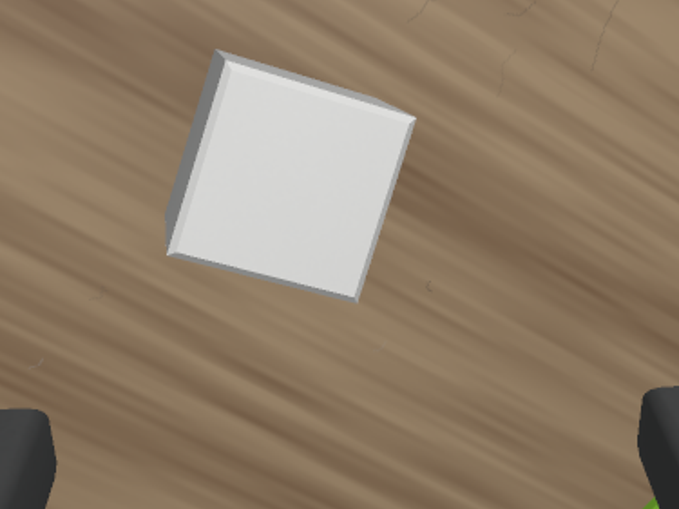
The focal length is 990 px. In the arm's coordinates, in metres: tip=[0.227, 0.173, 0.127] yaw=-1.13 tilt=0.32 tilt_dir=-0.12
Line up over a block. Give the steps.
Block: pixel (285, 178)
Where the gripper would land: (273, 259)
Gap right in the image ~ 0.000 m
Gap up in the image ~ 0.020 m
Image right, in the arm's axes = (cos(yaw), sin(yaw)) = (cos(-1.13), sin(-1.13)) = (0.427, -0.904)
Image up, in the arm's axes = (-sin(yaw), cos(yaw)) = (0.904, 0.427)
Move = gap right * image right + gap up * image up = 0.000 * (0.427, -0.904) + 0.020 * (0.904, 0.427) = (0.018, 0.009) m
Goal = tip + move = (0.227, 0.173) + (0.018, 0.009) = (0.245, 0.182) m
Distance to move = sqrt(0.018**2 + 0.009**2) = 0.02012 m
Lined up before the move (within 0.02 m)? 0.02012 >= 0.02, so no
